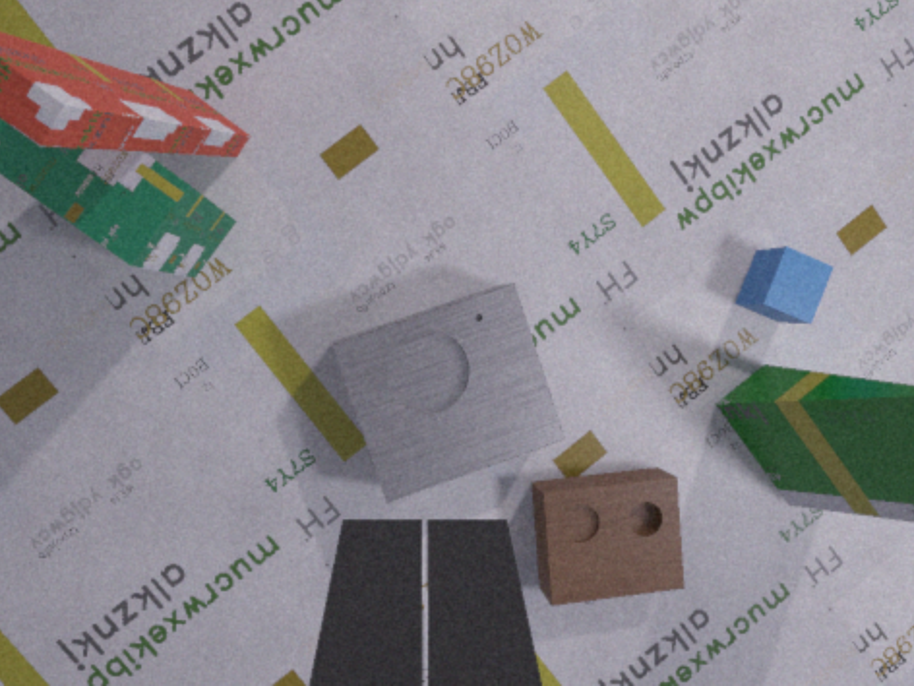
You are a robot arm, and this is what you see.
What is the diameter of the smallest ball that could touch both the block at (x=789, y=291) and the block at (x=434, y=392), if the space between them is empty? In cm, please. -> 14 cm
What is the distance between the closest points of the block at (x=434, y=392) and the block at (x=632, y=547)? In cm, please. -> 3 cm
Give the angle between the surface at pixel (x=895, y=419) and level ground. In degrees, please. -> 75 degrees
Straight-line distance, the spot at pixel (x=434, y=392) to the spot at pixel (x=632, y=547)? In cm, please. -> 15 cm
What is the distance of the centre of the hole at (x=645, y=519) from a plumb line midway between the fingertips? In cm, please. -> 18 cm
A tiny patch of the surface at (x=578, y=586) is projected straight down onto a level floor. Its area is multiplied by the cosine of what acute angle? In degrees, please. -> 0 degrees
